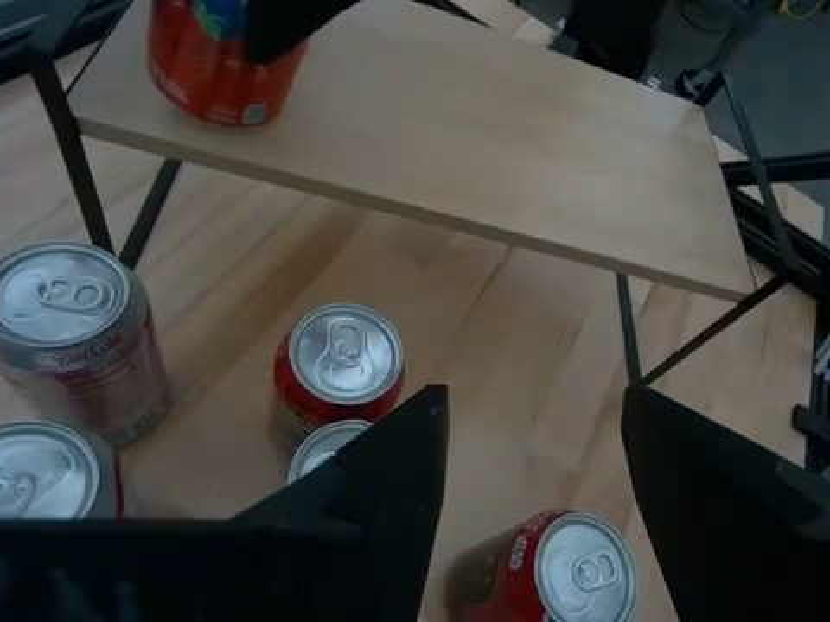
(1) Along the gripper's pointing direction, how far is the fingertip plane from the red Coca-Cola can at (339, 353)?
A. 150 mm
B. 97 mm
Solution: A.
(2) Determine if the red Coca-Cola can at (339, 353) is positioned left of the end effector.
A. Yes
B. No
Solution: A.
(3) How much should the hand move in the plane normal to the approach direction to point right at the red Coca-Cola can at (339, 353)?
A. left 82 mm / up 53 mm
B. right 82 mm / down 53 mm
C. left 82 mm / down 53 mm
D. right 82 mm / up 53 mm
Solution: C.
